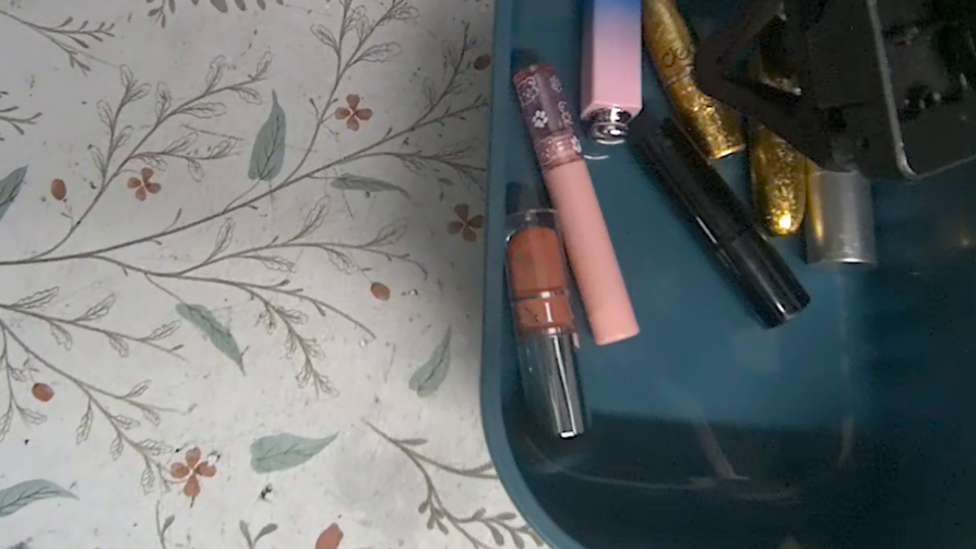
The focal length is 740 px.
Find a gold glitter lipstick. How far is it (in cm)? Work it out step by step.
Location: (674, 74)
Opposite edges: (643, 0), (729, 155)
Size in the image = √((729 - 643)² + (155 - 0)²) = 177 px
Real size ≈ 6.7 cm
Distance = focal length × real size / size in the image = 740 × 6.7 / 177 = 28.0 cm
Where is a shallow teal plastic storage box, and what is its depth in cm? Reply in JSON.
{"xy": [848, 429], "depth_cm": 27.3}
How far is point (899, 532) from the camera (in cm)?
23.3
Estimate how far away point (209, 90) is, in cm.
30.2
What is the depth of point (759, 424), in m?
0.274
